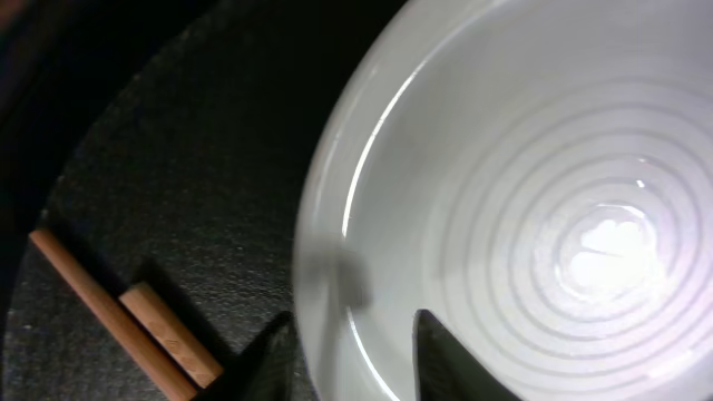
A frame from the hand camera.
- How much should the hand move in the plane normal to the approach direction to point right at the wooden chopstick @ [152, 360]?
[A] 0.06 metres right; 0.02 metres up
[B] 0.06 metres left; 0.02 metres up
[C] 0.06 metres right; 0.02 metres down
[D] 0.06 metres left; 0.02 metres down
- D
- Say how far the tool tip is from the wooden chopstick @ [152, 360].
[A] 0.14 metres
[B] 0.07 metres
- B
